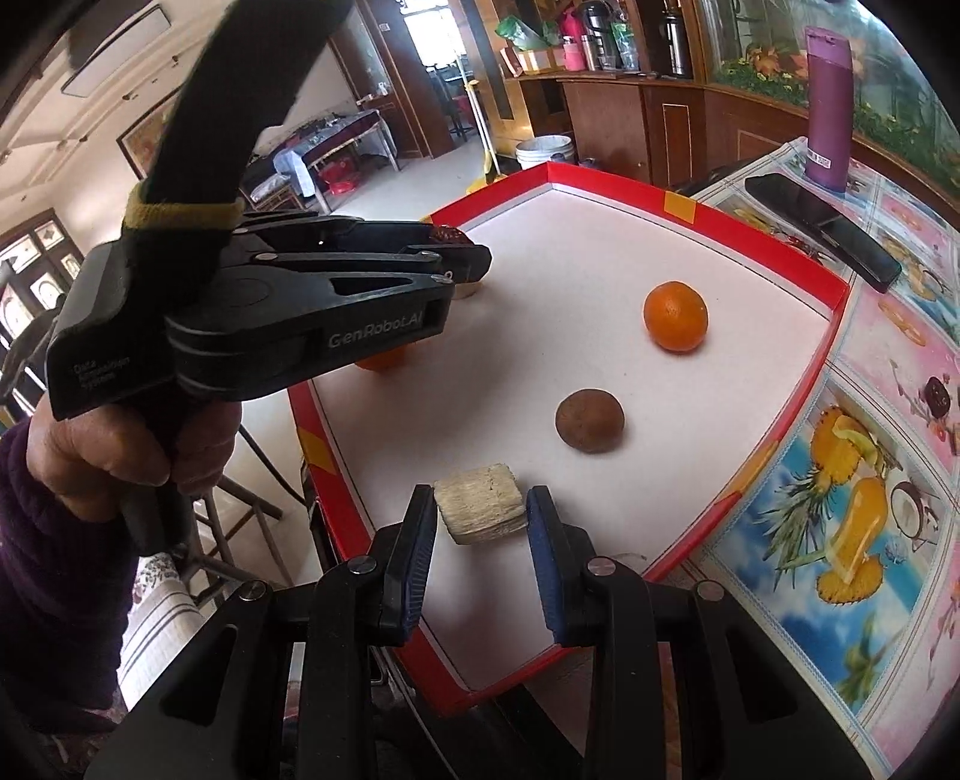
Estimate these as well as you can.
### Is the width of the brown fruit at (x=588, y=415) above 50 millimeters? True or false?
false

